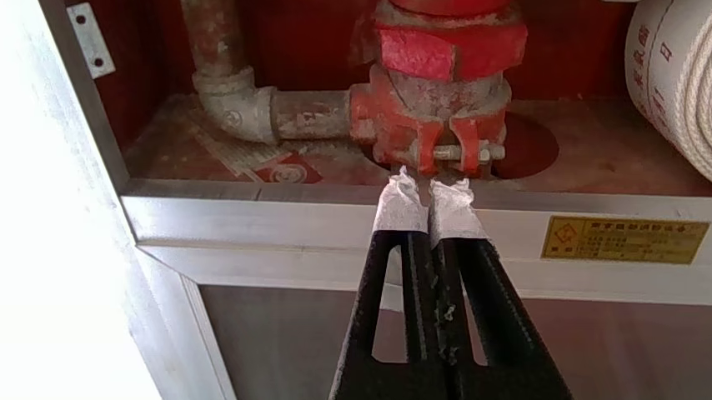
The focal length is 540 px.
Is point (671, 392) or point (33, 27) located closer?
point (33, 27)

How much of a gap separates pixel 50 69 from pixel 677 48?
1.119 ft

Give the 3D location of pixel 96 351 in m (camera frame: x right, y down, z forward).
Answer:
(-0.402, 0.235, 0.849)

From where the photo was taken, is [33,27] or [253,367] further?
[253,367]

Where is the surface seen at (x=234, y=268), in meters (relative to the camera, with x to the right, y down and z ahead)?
(-0.082, 0.047, 0.374)

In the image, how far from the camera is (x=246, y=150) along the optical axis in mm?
410

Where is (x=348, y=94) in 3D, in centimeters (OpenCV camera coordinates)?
(-0.5, -7.4, 38.6)

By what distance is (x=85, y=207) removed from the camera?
1.184 feet

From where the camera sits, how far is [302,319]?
0.403m

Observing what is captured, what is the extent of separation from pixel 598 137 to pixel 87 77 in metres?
0.340

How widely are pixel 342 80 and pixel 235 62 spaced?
4.06 inches

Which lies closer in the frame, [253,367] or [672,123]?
[672,123]

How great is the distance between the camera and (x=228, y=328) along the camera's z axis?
0.421 metres

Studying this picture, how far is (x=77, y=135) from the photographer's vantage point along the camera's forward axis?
323mm

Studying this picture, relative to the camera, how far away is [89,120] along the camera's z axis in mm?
318

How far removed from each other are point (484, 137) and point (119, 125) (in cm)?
25.7

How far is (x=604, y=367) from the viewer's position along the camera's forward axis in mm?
396

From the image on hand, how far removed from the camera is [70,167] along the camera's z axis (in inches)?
13.37

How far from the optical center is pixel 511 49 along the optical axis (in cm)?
31.9

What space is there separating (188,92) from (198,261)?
0.171 meters

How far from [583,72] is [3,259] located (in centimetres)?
74.4
